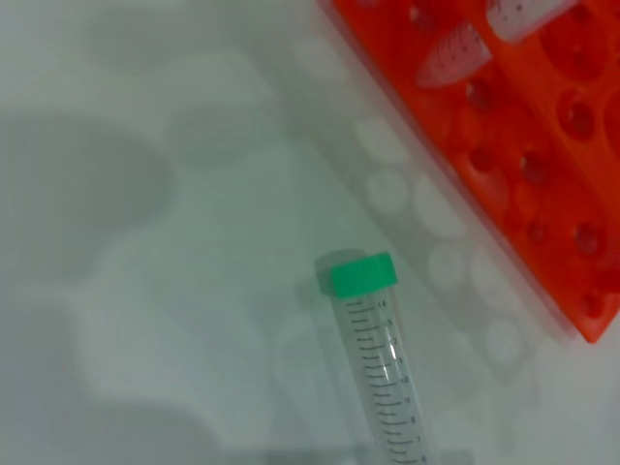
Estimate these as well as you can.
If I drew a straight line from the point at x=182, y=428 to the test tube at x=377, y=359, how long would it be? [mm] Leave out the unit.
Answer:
63
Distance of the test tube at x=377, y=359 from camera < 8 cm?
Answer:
No.
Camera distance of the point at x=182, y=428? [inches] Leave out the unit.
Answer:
6.8
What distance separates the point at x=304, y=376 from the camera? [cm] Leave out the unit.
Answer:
18.9
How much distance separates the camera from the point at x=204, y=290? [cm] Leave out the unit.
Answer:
18.1
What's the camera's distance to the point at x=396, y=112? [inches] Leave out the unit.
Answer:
8.5
